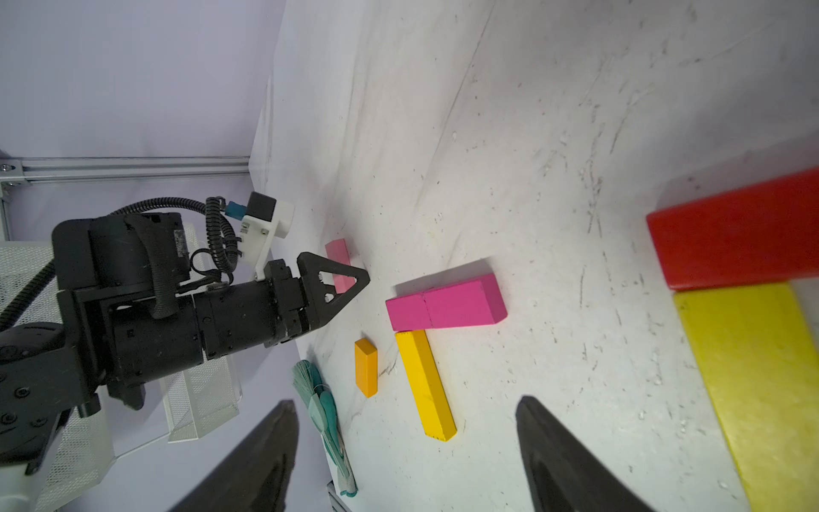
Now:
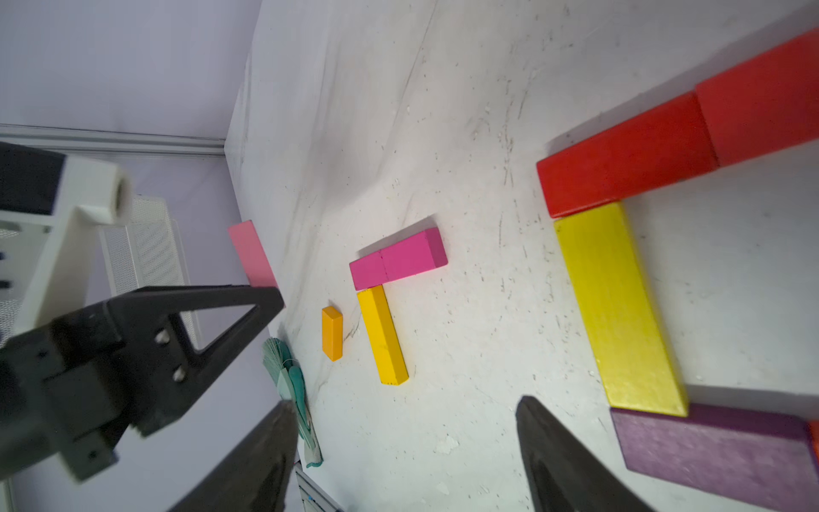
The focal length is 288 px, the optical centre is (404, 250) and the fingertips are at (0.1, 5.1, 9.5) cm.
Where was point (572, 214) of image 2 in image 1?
[706, 289]
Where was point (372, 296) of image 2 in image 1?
[412, 340]
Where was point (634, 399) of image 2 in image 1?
out of view
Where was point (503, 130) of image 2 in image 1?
[587, 167]
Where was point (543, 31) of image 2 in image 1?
[651, 42]
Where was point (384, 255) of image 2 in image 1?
[427, 298]
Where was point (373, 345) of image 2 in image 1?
[415, 392]
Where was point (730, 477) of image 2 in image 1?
out of view
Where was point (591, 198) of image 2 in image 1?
[741, 272]
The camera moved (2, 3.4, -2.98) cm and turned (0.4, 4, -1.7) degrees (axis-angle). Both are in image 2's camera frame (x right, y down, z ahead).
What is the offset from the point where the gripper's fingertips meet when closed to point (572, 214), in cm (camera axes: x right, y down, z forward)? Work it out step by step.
In image 1: (706, 289)
Lens distortion: small
With the camera's turn undone = (706, 289) rotated by (-0.4, -4, 1.7) degrees = (666, 296)
Parallax in x = 666 - 572 = 94 px
Pixels from centre = 666 - 404 = 262 px
Depth = (focal length * move right - pixels from centre * move ahead) / parallax = (288 * 2 - 262 * (-2.98)) / 94 = (576 - (-780.76)) / 94 = 1356.76 / 94 = 14.4 cm
Right of the camera = (x - centre x) * depth / focal length = (572 - 404) * 14.4 / 288 = 8.4 cm
Down from the camera = (y - centre y) * depth / focal length = (214 - 250) * 14.4 / 288 = -1.8 cm
From the fingertips = (right, down, depth) - fingertips = (8.4, -1.8, 14.4) - (0.1, 5.1, 9.5) = (8.3, -6.9, 4.9) cm
Between the fingers? no
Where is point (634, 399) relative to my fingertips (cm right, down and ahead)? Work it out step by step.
In image 1: out of view, so can't triangulate
Estimated depth ≈ 13.5 cm
Right of the camera ≈ 10.8 cm
Down from the camera ≈ 6.5 cm
From the fingertips = (right, down, depth) - fingertips = (10.8, 6.5, 13.5) - (0.1, 5.1, 9.5) = (10.7, 1.4, 4.0) cm
Between the fingers? no
